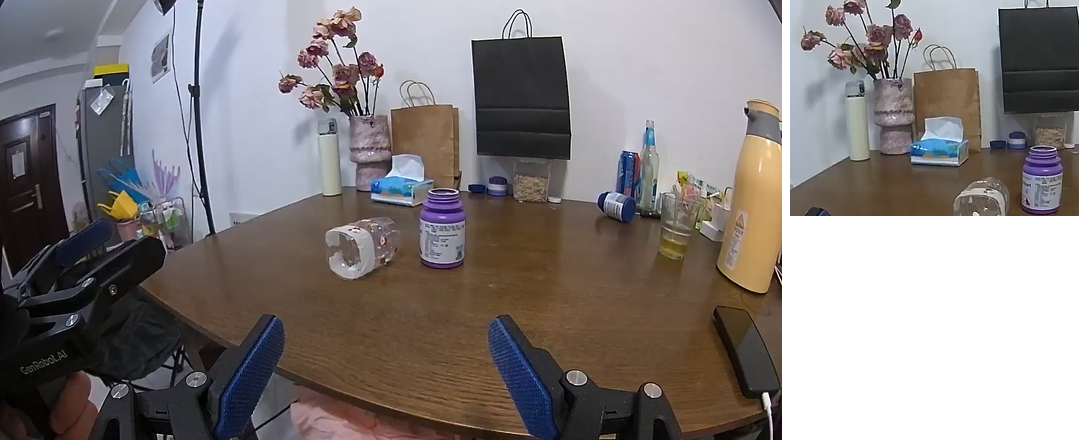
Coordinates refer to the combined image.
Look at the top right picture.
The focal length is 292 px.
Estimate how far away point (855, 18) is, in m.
0.94
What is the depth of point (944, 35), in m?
0.94
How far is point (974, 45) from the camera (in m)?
0.94
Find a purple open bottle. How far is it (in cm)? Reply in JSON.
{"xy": [1041, 180], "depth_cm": 40.7}
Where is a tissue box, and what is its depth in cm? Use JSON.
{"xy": [940, 147], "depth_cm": 73.7}
